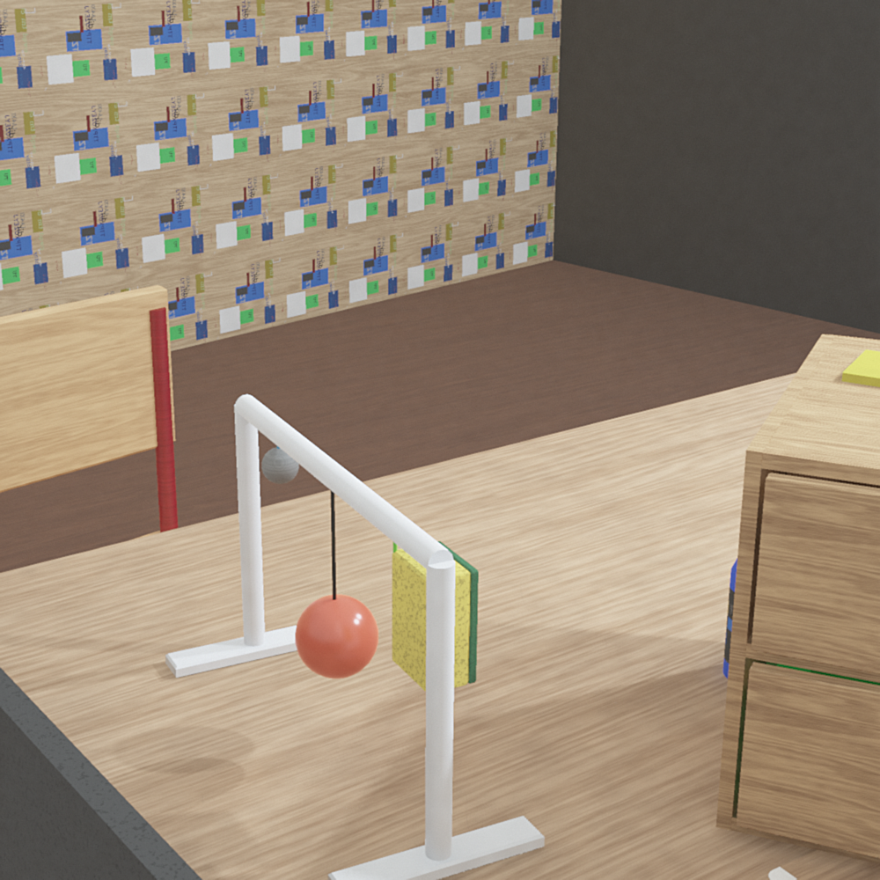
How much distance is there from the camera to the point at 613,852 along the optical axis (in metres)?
1.133

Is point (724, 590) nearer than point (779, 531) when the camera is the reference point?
No

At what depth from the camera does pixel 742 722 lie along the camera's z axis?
1.138 meters

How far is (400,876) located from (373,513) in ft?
0.837

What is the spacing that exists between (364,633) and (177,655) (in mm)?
258

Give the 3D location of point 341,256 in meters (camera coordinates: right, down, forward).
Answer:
(-0.340, -0.635, 5.348)

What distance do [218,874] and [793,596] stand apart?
0.452 m

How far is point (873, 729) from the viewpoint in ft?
3.532

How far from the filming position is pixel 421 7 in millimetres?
5323

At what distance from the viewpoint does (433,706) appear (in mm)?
1060

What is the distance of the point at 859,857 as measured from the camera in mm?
1126

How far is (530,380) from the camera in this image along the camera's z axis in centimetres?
466.7

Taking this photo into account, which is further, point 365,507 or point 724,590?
point 724,590

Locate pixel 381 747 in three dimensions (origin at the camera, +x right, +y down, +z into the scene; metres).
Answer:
(-0.048, 0.252, 1.268)

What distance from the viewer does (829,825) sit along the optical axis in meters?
1.113

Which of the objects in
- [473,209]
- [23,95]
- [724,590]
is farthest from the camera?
[473,209]

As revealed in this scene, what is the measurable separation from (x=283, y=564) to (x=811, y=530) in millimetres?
697

